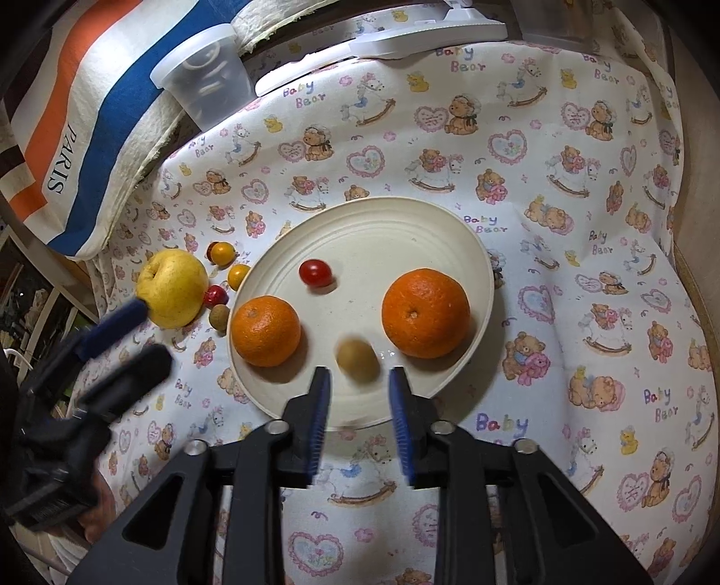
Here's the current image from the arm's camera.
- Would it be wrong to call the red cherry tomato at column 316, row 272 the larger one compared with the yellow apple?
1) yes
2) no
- 1
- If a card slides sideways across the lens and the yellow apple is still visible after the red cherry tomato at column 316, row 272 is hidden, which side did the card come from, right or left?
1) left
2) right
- 2
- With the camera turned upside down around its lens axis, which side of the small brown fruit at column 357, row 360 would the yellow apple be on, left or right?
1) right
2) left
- 1
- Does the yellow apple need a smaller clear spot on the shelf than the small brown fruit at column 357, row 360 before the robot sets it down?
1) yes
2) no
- 2
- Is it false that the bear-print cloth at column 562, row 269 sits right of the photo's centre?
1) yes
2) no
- 2
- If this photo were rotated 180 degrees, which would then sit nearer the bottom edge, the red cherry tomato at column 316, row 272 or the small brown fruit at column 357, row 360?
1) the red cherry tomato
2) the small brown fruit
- 1
